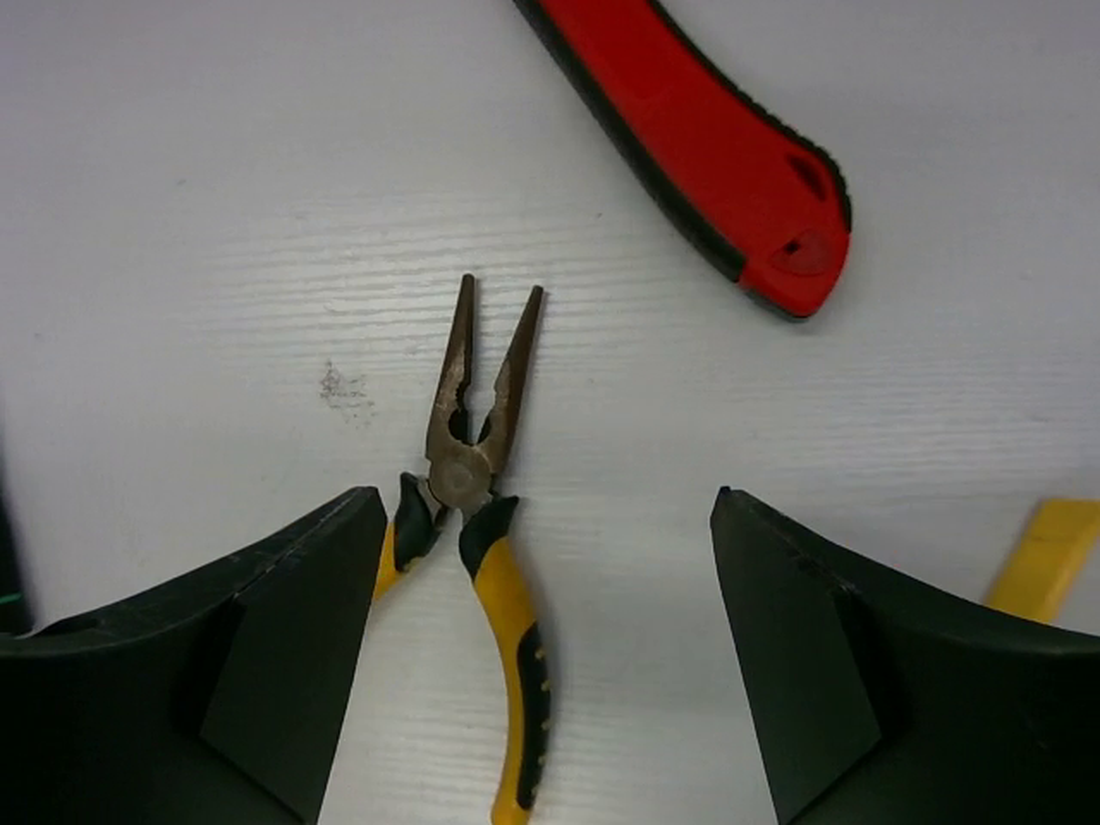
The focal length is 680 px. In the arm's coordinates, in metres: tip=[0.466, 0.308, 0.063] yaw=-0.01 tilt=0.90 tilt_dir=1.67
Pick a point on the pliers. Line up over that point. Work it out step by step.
Pliers: at (464, 468)
Spot straight below the gripper: (573, 486)
Offset right in the image ≈ -0.031 m
Offset up in the image ≈ 0.006 m
Image right, in the arm's axes = (cos(yaw), sin(yaw)) = (cos(-0.01), sin(-0.01)) = (1.000, -0.010)
Image up, in the arm's axes = (-sin(yaw), cos(yaw)) = (0.010, 1.000)
Move = offset right × image right + offset up × image up = -0.031 × (1.000, -0.010) + 0.006 × (0.010, 1.000) = (-0.031, 0.006) m
Target = tip + move = (0.466, 0.308) + (-0.031, 0.006) = (0.435, 0.314) m
Distance to move = √((-0.031)² + 0.006²) = 0.032 m
Lined up before moving (within 0.02 m)? 0.032 ≥ 0.02, so no
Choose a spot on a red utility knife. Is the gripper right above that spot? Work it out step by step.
Red utility knife: at (758, 196)
Spot straight below the gripper: (573, 486)
Offset right in the image ≈ 0.051 m
Offset up in the image ≈ 0.076 m
Image right, in the arm's axes = (cos(yaw), sin(yaw)) = (cos(-0.01), sin(-0.01)) = (1.000, -0.010)
Image up, in the arm's axes = (-sin(yaw), cos(yaw)) = (0.010, 1.000)
Move = offset right × image right + offset up × image up = 0.051 × (1.000, -0.010) + 0.076 × (0.010, 1.000) = (0.052, 0.075) m
Target = tip + move = (0.466, 0.308) + (0.052, 0.075) = (0.518, 0.383) m
Distance to move = √(0.052² + 0.075²) = 0.091 m
Lined up (within 0.02 m)? 0.091 ≥ 0.02, so no
